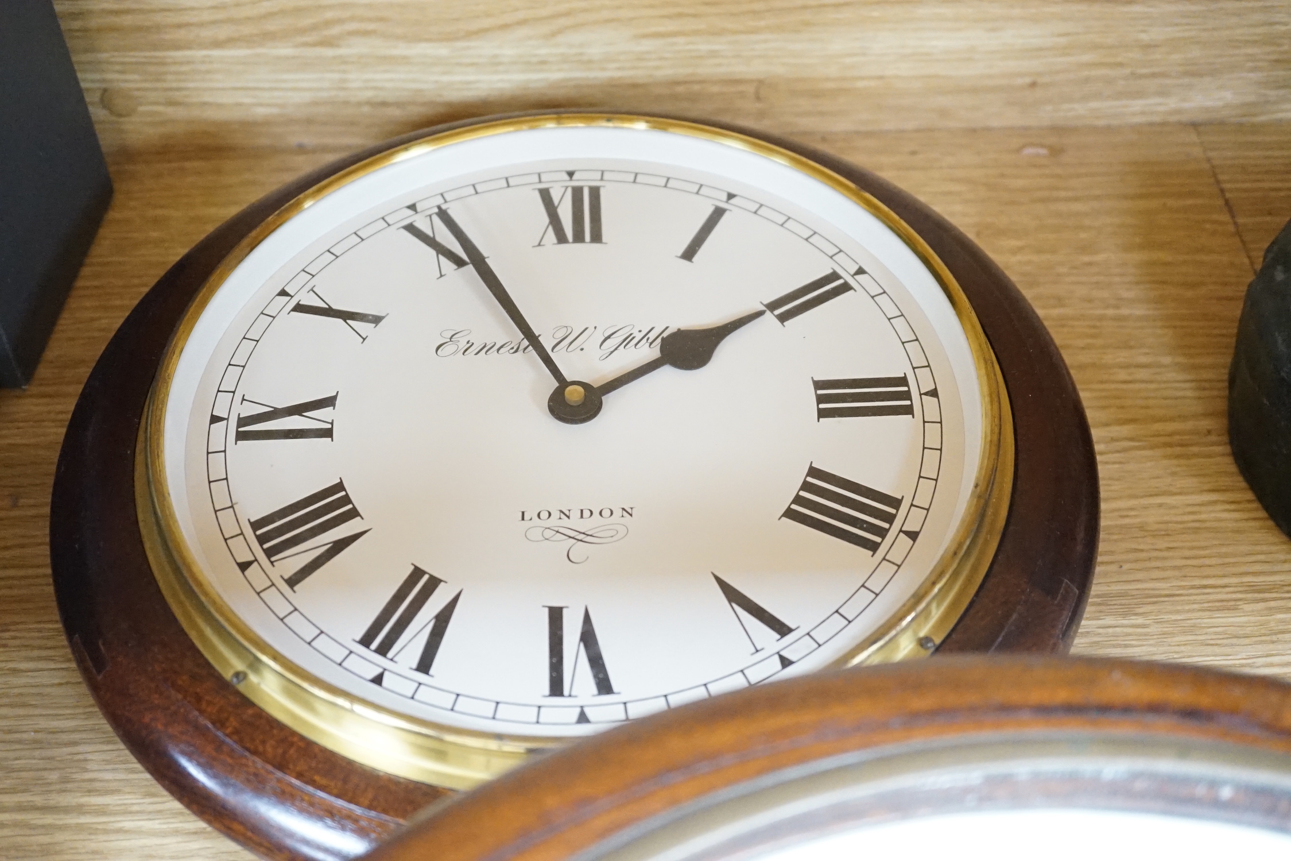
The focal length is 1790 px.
### Does the brass bezel seen at x=478, y=746 surpass 30 centimeters in width?
nope

### Which is farther out, the brass bezel seen at x=478, y=746 or the minute hand seen at x=500, y=293?
the minute hand

### Planning a pinch grasp: is the white clock dial seen at x=531, y=501 narrower than the 15 centimeters finger gap?
nope

### How far is the white clock dial seen at x=531, y=501 from where the picture was taken?
approx. 51.1 centimeters

### Estimate the true distance between the brass bezel seen at x=478, y=746 and the white clock dial seen at x=531, y=501.
approx. 8.7 centimeters

